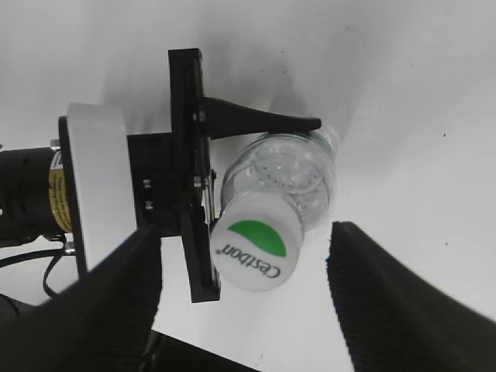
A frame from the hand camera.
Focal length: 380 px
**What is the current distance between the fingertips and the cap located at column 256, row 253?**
Around 1 centimetre

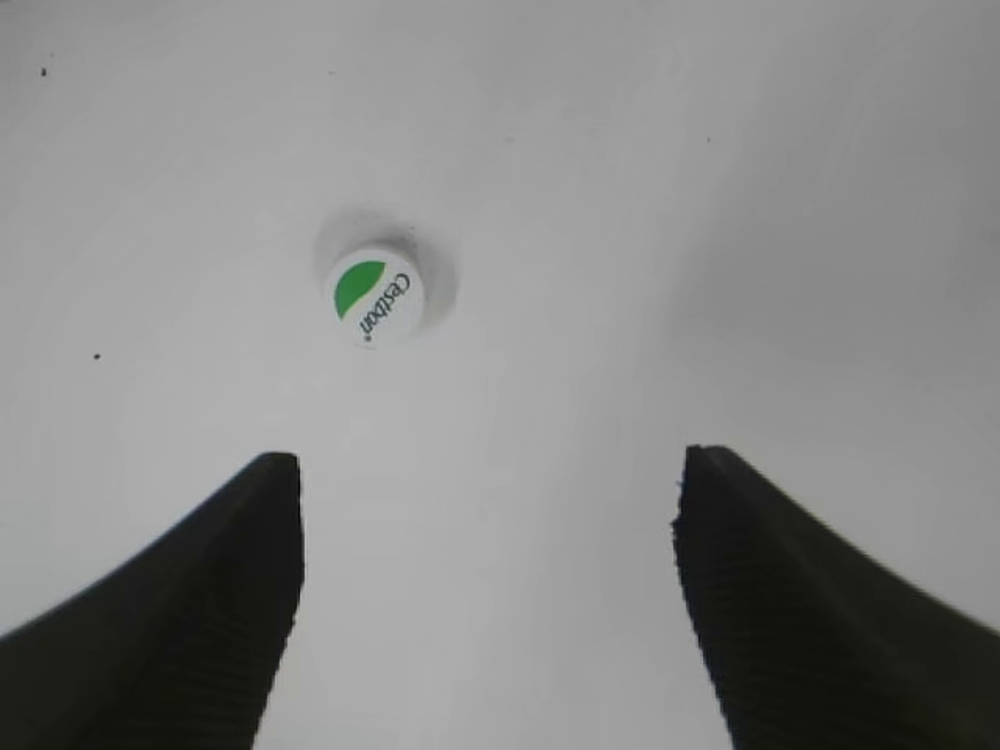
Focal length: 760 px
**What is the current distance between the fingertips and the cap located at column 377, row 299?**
Around 12 centimetres

